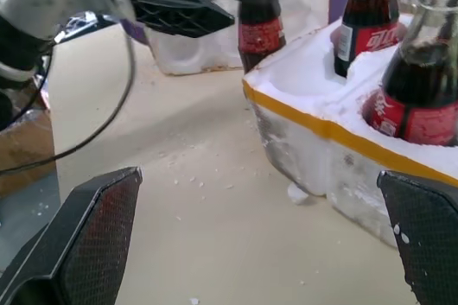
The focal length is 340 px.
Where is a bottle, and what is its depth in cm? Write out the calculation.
Position in the image: (371, 15)
Edges: (345, 10), (398, 22)
Size in the image = √((398 - 345)² + (22 - 10)²) = 54 px
Physical size ≈ 4.7 cm
Distance from the camera = focal length × physical size / size in the image = 340 × 4.7 / 54 = 29.6 cm
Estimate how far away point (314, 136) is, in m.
0.253
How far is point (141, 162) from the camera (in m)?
0.406
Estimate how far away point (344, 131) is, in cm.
22.5
